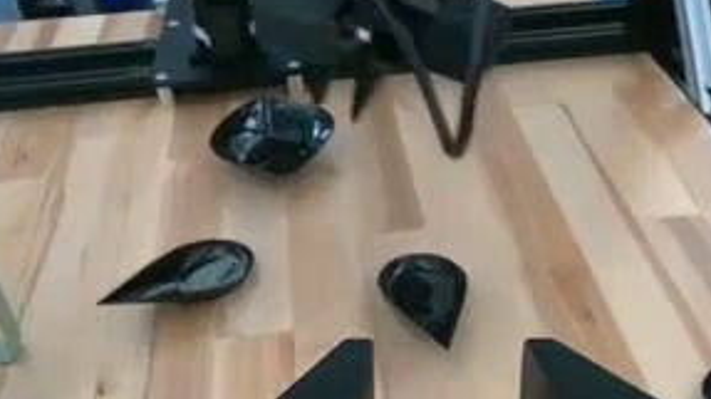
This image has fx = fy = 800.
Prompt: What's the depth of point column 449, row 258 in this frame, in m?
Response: around 0.474 m

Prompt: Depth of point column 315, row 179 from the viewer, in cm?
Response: around 57.0 cm

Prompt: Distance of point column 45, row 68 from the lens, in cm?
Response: around 71.2 cm

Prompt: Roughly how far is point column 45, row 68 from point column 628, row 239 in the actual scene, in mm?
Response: around 510 mm

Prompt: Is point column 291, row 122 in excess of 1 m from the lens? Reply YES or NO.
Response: NO

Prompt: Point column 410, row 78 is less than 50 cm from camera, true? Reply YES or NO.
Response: NO

